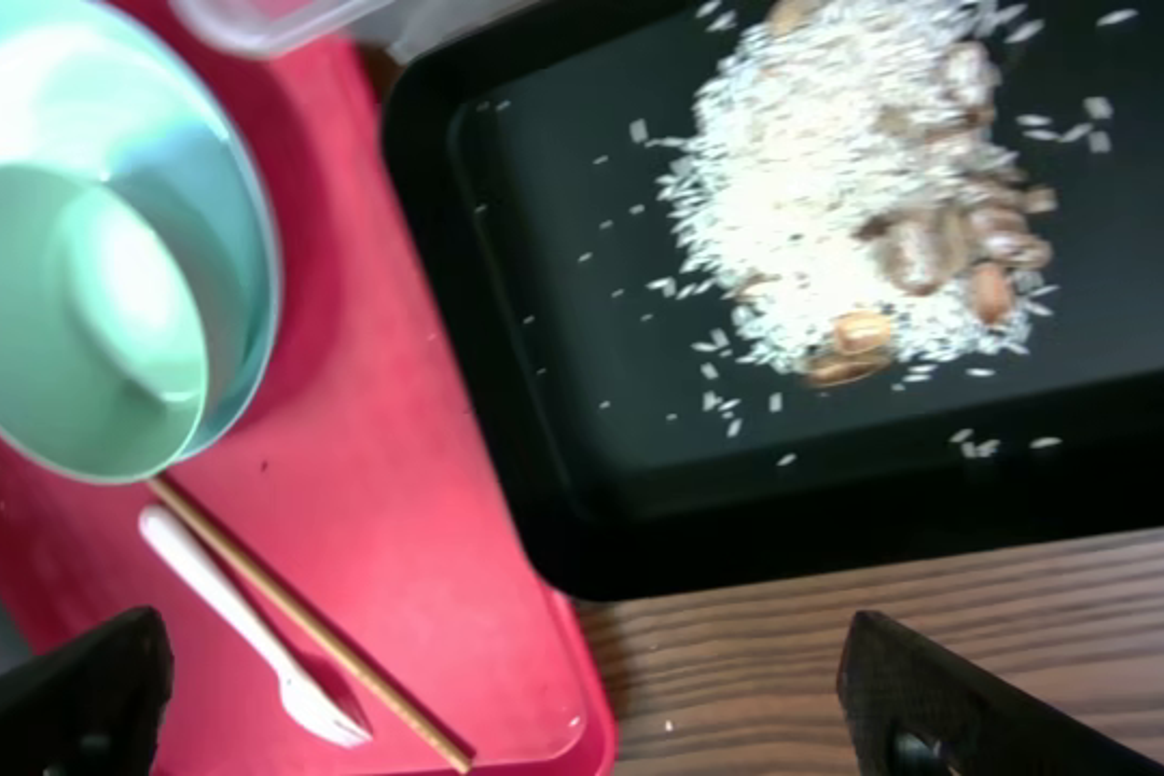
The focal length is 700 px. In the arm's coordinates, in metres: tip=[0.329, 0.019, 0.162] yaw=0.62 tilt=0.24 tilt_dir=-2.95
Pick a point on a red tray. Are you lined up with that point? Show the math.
Red tray: pixel (345, 481)
Going straight down, the gripper lands at: (610, 336)
Gap right in the picture ≈ -0.110 m
Gap up in the picture ≈ -0.073 m
Picture right, in the arm's axes = (cos(yaw), sin(yaw)) = (cos(0.62), sin(0.62)) = (0.814, 0.581)
Picture up, in the arm's axes = (-sin(yaw), cos(yaw)) = (-0.581, 0.814)
Move = gap right × picture right + gap up × picture up = -0.110 × (0.814, 0.581) + (-0.073) × (-0.581, 0.814) = (-0.047, -0.123) m
Target = tip + move = (0.329, 0.019) + (-0.047, -0.123) = (0.282, -0.104) m
Length of the move = √((-0.047)² + (-0.123)²) = 0.132 m
Lined up (within 0.02 m)? 0.132 ≥ 0.02, so no
